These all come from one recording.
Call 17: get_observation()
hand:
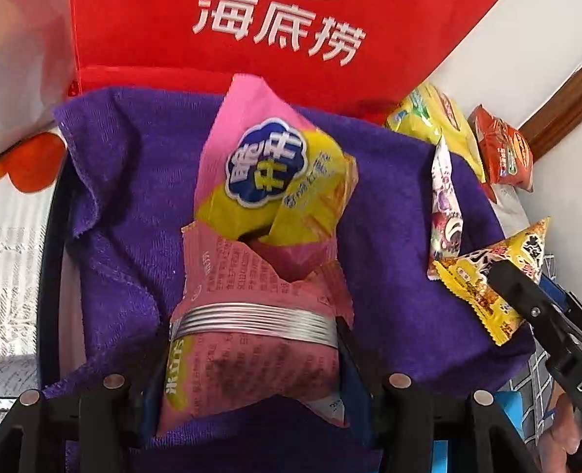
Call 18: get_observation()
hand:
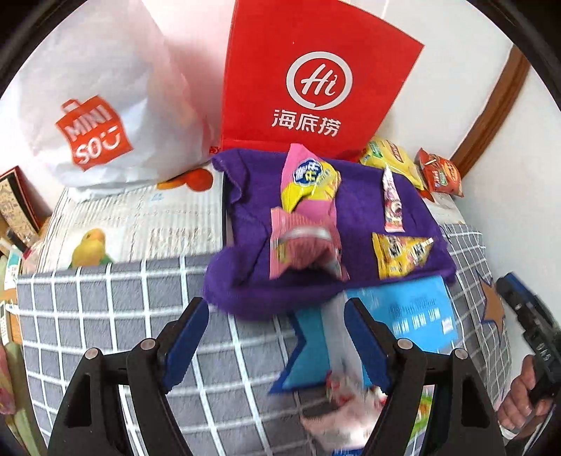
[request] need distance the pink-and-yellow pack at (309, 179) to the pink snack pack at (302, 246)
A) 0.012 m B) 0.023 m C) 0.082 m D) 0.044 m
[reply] C)
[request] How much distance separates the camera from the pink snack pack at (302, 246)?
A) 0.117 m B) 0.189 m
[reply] B)
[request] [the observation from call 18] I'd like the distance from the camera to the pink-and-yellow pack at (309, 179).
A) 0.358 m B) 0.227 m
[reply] B)
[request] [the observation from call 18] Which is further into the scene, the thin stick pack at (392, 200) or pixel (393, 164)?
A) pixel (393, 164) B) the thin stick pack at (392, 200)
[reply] A)
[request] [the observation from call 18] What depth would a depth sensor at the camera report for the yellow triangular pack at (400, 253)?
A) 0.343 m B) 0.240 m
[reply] B)
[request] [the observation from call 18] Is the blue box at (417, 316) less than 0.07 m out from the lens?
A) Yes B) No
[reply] B)
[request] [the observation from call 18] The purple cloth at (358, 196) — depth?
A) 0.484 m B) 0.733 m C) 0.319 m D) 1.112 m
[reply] C)
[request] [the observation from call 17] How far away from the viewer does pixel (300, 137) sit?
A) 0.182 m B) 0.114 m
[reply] B)
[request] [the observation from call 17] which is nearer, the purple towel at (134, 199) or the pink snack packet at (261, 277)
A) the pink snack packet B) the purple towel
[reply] A)
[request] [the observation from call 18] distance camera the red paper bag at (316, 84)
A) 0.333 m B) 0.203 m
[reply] B)
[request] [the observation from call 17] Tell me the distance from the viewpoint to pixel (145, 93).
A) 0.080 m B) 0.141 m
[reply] B)
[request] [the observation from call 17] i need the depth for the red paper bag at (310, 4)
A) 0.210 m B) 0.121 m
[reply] B)
